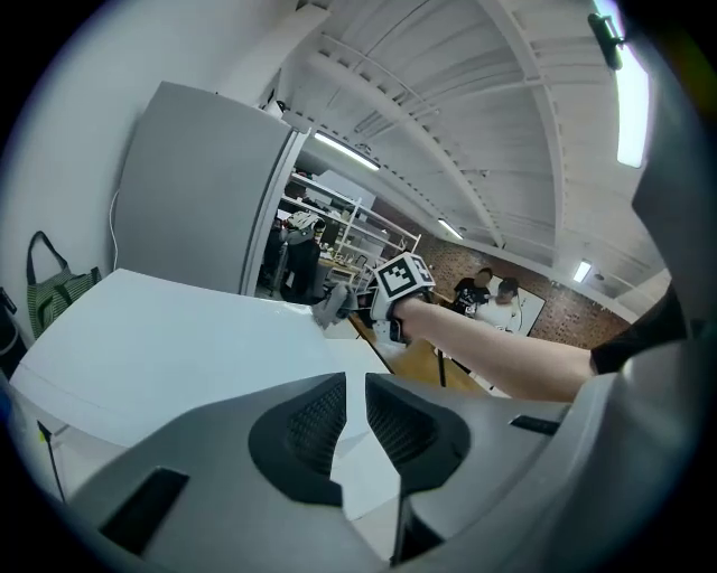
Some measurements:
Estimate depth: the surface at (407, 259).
27.6 cm

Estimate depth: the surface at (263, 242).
54.7 cm

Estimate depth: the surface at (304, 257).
151.4 cm

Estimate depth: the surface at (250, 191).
46.2 cm

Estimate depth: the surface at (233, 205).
44.8 cm

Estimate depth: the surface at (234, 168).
40.5 cm

